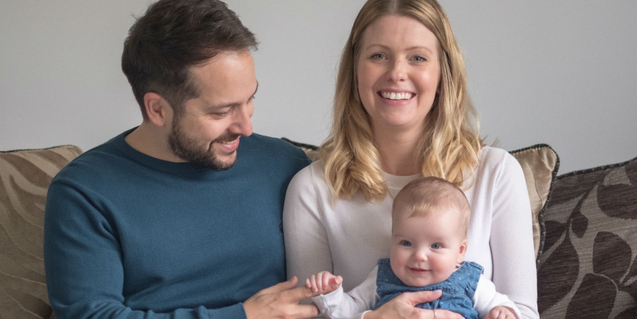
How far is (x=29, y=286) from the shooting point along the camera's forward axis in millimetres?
2236

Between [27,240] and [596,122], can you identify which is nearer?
[27,240]

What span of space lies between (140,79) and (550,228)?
1.42 meters

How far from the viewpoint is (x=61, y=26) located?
302cm

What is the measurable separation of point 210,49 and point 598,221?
4.37 ft

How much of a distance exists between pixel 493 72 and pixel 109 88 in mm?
1803

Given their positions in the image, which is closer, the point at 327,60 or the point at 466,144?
the point at 466,144

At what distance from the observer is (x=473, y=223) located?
6.60 ft

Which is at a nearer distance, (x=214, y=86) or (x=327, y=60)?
(x=214, y=86)

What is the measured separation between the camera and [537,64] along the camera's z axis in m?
3.06

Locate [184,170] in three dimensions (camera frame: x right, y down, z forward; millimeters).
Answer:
(-418, 34, 2059)

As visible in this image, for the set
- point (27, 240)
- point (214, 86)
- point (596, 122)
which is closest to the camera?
point (214, 86)

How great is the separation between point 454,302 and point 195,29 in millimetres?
1071

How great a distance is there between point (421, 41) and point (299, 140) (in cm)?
134

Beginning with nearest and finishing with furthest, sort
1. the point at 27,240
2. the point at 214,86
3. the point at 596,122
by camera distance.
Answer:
1. the point at 214,86
2. the point at 27,240
3. the point at 596,122

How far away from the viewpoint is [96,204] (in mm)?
1900

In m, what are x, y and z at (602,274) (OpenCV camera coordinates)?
(0.88, 0.36, 2.04)

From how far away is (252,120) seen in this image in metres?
3.19

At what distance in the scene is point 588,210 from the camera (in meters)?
2.16

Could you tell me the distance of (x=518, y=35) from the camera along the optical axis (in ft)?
10.00

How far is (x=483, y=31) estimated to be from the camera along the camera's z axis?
10.1 feet

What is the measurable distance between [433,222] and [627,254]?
2.24ft

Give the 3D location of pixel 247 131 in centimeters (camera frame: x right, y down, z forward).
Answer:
(-21, -9, 200)
